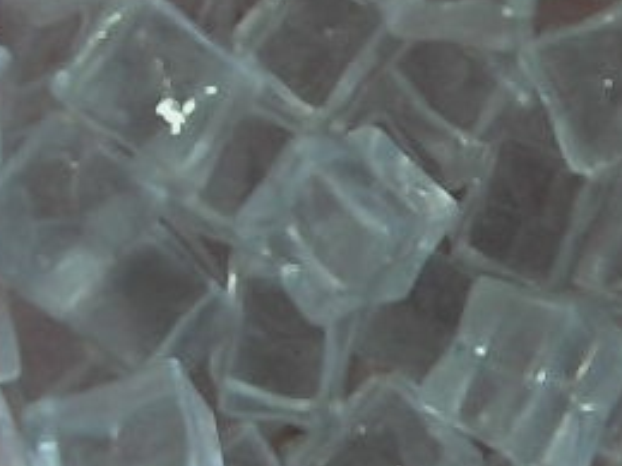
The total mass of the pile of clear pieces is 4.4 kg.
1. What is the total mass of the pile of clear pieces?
The pile of clear pieces has a total mass of 4.4 kg.
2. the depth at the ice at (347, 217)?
approx. 17.0 cm
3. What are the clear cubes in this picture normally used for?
Possibly chilling drinks, if they're ice
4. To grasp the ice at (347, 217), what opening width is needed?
approx. 2.9 cm
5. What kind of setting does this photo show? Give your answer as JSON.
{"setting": "a close-up of a jumbled heap filling the whole view, with no table or room visible"}
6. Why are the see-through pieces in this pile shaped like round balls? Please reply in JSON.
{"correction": "The see-through pieces are not round balls; they are roughly cube-shaped with flat sides and edges."}
